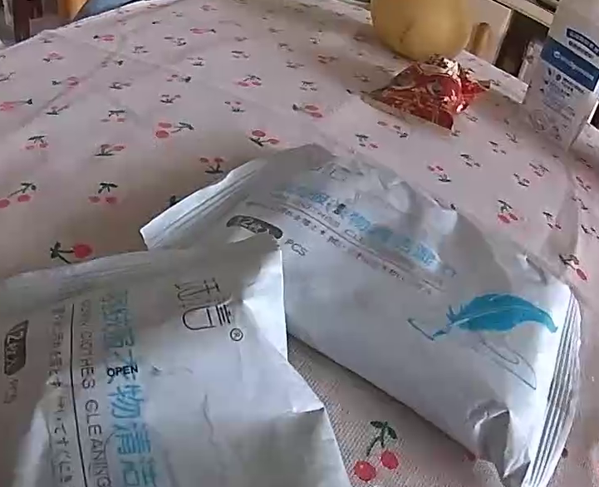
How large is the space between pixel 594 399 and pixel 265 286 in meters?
0.133

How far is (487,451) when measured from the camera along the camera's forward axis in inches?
4.79

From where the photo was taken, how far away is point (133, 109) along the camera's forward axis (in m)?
0.235

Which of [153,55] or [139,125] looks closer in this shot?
[139,125]

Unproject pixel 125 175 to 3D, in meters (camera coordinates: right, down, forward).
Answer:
(-0.066, -0.028, 0.192)

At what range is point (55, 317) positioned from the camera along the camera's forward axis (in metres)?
0.112

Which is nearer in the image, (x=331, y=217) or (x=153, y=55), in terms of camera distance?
(x=331, y=217)

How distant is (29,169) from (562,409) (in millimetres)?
212

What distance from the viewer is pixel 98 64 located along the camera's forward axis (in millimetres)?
274

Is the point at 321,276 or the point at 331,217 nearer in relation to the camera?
the point at 321,276

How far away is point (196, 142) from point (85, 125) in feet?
0.171

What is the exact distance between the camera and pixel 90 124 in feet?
0.717

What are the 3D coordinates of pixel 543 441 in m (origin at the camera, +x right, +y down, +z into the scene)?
(0.073, 0.050, 0.127)

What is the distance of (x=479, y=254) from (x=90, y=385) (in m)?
0.130

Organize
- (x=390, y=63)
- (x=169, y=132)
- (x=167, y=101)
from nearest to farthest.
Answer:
(x=169, y=132)
(x=167, y=101)
(x=390, y=63)

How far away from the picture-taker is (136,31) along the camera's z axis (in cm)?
32.1

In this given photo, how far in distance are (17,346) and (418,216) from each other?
134 millimetres

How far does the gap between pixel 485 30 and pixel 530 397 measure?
131.8 cm

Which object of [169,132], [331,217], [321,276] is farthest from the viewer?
[169,132]

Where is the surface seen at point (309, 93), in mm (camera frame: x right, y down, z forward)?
(9, -85, 283)

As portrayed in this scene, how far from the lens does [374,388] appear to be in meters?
0.142

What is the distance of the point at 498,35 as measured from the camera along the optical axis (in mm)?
1201

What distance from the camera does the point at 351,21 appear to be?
0.430m
